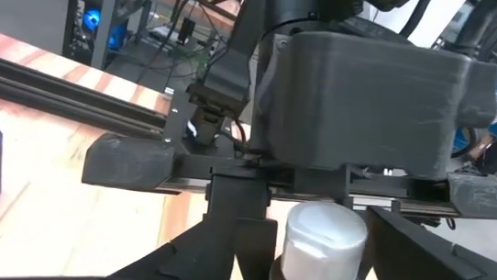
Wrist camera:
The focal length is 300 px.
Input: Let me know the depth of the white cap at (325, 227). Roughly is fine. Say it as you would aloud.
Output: four inches
